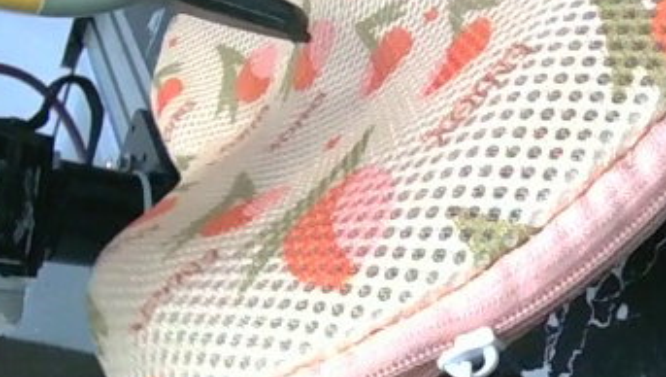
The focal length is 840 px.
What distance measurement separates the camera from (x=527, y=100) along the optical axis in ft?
0.42

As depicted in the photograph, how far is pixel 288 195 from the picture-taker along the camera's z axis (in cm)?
16.1

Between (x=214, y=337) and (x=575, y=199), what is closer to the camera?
(x=575, y=199)

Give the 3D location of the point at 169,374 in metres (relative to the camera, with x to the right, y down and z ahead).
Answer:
(-0.027, 0.032, 0.148)

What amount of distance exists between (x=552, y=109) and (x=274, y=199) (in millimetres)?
59

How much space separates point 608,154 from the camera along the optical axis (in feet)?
0.39

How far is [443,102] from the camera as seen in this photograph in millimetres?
143

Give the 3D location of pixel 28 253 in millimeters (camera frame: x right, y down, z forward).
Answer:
(-161, 37, 500)

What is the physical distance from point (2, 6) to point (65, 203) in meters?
0.11

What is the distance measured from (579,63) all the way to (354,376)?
0.193ft

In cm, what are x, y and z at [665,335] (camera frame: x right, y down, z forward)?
(8.8, 3.9, 21.1)

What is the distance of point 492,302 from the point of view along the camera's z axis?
120 mm

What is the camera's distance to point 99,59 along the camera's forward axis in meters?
0.77

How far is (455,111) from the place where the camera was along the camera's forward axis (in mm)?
138

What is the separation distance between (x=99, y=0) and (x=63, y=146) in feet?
0.88

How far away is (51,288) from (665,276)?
59.4 cm

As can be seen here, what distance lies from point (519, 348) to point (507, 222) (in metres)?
0.15

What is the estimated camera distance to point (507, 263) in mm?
120

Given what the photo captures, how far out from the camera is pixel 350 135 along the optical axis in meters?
0.16
